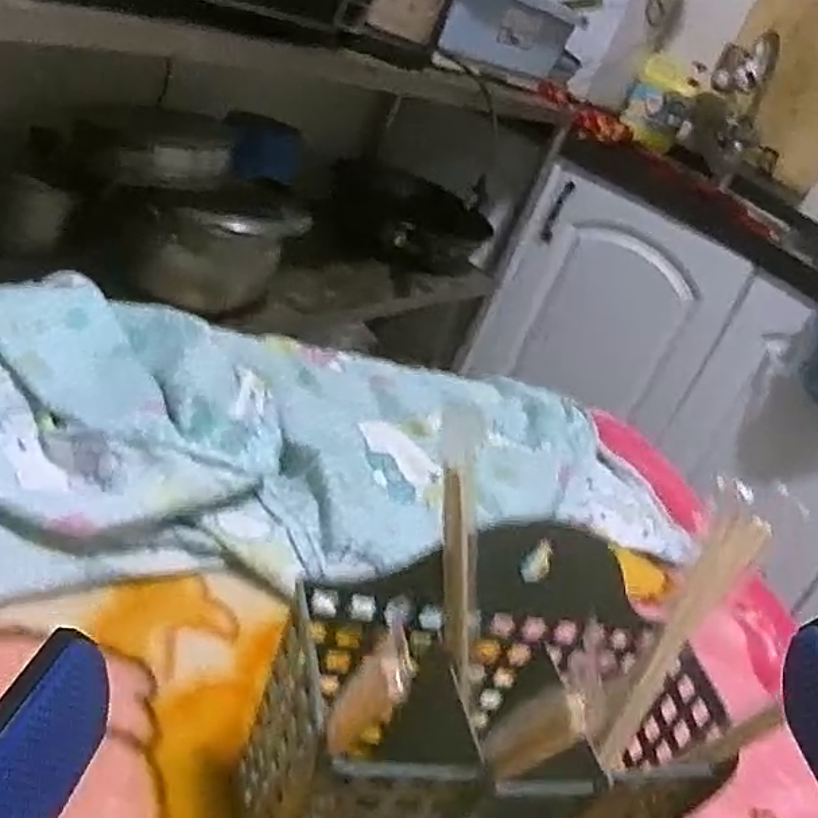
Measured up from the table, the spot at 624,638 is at 10.5 centimeters.
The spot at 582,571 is 13.7 centimeters above the table.
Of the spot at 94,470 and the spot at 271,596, the spot at 94,470 is higher.
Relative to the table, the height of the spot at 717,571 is 14.9 centimeters.
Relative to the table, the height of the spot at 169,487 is 3.3 centimeters.
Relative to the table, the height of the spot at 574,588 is 12.9 centimeters.
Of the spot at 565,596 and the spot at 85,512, the spot at 565,596 is higher.
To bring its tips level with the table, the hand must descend 22.3 centimeters.
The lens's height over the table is 31.3 centimeters.
